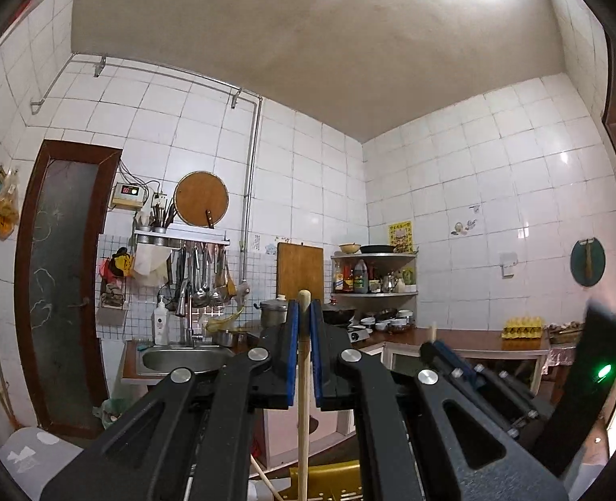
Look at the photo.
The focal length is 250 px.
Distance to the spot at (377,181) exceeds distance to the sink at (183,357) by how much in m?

1.41

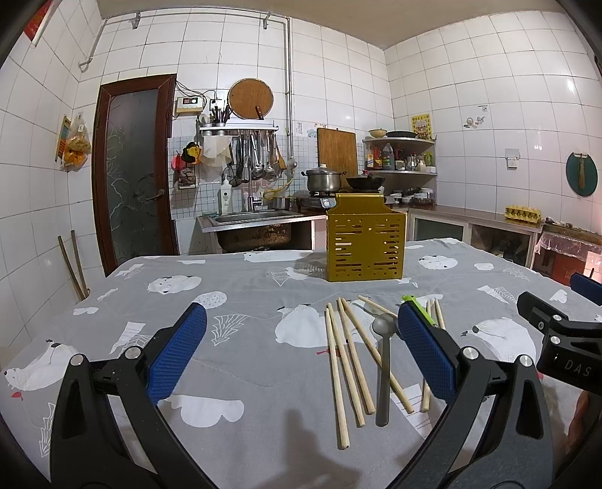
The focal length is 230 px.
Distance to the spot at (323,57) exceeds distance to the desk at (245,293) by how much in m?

1.35

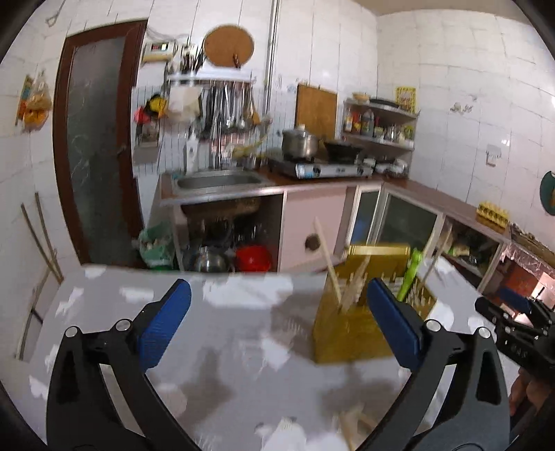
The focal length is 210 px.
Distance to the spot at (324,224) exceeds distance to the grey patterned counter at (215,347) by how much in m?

1.16

